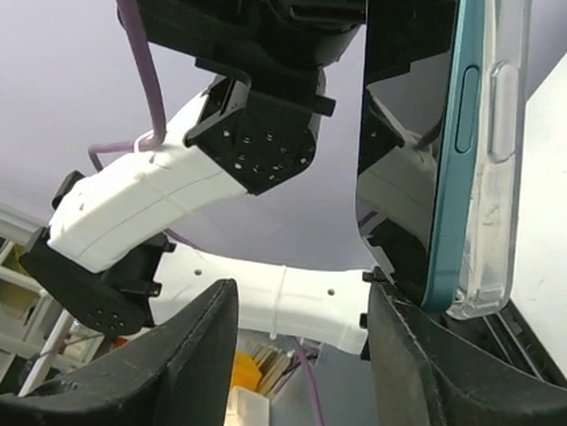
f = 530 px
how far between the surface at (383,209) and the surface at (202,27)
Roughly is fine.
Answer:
Around 154 mm.
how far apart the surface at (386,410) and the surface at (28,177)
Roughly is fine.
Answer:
Somewhere around 701 mm.
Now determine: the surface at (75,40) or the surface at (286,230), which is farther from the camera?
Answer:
The surface at (286,230) sits farther back.
